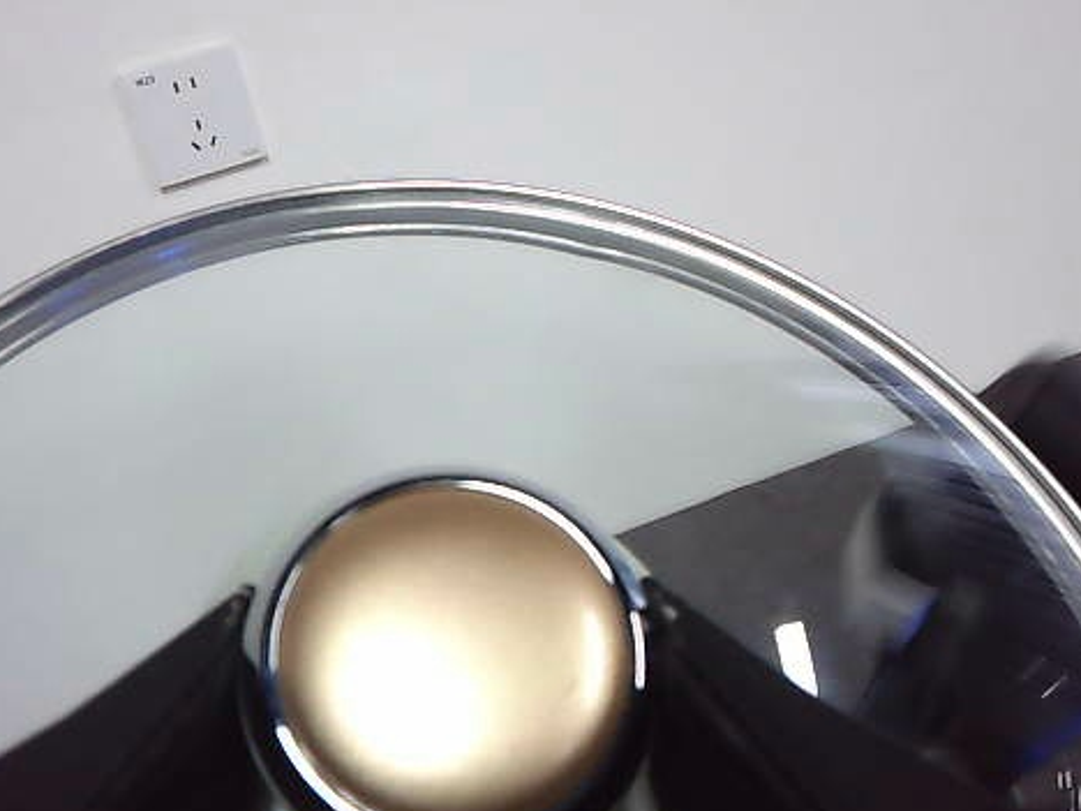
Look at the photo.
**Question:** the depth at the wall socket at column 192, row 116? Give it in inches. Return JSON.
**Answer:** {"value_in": 27.2}

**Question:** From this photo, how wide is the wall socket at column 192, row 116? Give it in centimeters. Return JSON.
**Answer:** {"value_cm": 8.1}

